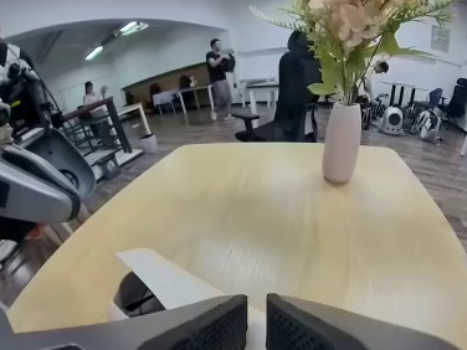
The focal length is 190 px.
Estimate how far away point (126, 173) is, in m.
2.321
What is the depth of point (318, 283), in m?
0.180
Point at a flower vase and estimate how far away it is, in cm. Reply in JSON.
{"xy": [344, 130], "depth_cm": 25.7}
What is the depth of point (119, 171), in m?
2.351
